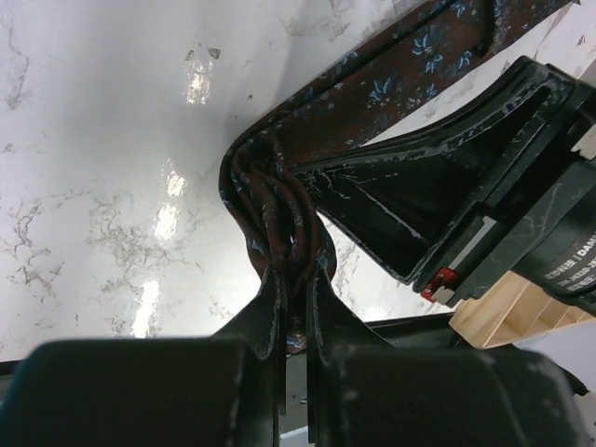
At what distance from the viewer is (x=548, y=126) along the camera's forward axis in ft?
0.392

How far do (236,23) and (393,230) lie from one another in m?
0.120

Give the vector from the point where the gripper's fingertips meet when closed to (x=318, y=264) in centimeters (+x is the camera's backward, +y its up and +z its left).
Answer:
(1.2, 0.4, -0.7)

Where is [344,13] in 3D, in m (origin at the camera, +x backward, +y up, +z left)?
(-0.190, 0.111, -0.021)

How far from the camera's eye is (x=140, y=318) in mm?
224

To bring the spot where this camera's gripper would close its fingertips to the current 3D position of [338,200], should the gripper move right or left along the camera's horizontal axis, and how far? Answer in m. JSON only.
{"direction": "right", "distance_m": 0.019}

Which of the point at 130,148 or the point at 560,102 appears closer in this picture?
the point at 560,102

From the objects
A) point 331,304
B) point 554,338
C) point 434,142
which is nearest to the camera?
point 331,304

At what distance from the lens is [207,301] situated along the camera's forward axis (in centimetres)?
24.4

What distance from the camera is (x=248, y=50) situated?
175 millimetres

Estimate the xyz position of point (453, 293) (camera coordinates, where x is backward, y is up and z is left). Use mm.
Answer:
(-154, -29, -63)

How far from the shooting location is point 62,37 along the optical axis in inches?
5.45

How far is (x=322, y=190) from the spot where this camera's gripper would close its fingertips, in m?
0.049

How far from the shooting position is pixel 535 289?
19.13 inches

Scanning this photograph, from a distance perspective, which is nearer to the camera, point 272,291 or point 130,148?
point 272,291

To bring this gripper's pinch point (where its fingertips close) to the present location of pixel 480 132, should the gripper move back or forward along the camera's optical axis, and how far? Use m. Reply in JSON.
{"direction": "back", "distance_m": 0.018}

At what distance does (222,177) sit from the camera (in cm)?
18.3

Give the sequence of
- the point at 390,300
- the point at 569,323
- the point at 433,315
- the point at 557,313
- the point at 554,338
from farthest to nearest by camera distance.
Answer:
1. the point at 554,338
2. the point at 569,323
3. the point at 557,313
4. the point at 433,315
5. the point at 390,300

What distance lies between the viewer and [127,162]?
173 millimetres

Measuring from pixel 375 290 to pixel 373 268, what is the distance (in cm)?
3.0

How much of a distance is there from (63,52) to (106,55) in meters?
0.015

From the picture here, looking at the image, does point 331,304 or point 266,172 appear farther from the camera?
point 266,172

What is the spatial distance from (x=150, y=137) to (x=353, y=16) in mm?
123

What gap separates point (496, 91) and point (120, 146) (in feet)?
0.549

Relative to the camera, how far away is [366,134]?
23.0 centimetres

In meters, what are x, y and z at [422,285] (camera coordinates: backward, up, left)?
(-0.162, -0.027, -0.053)

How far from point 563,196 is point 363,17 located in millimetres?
139
